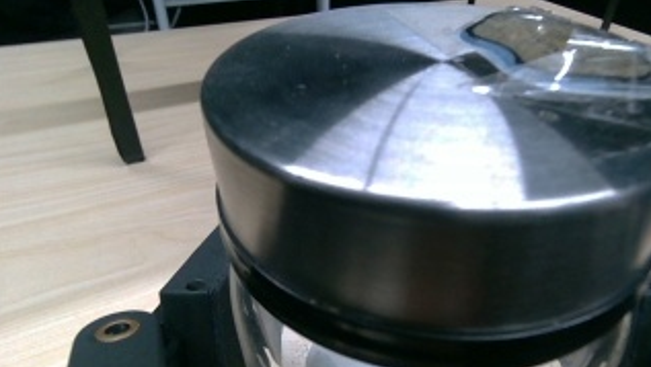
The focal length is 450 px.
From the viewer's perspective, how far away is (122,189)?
0.939 feet

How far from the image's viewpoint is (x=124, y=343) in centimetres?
6.7

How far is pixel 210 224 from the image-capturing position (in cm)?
25.9

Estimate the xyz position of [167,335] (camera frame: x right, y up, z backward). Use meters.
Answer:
(-0.026, -0.026, -0.076)

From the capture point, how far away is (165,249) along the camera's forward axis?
243 millimetres

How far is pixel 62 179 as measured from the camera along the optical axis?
0.296 metres

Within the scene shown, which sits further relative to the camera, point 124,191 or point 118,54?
point 118,54

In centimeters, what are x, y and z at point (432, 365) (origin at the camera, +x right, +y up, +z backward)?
(1.3, -2.3, -5.4)

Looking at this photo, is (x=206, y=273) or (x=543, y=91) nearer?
(x=543, y=91)

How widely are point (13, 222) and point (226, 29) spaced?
35.1cm

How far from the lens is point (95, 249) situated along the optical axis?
244 millimetres

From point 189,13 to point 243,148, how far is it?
2.364 meters

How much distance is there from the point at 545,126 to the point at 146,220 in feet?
0.808

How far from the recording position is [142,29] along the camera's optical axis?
86.11 inches

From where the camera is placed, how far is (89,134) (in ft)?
1.122

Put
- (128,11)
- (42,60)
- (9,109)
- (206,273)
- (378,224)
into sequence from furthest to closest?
(128,11) > (42,60) > (9,109) > (206,273) > (378,224)

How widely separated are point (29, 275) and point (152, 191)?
0.079 m

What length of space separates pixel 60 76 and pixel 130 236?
250 millimetres

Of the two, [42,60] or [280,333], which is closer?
[280,333]

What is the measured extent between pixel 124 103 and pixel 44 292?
119 millimetres

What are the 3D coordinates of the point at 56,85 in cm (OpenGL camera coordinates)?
(-23.1, 8.5, -41.1)

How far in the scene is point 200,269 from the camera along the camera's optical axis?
0.082 meters

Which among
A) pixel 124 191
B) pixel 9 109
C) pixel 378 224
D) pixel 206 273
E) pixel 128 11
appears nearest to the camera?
pixel 378 224
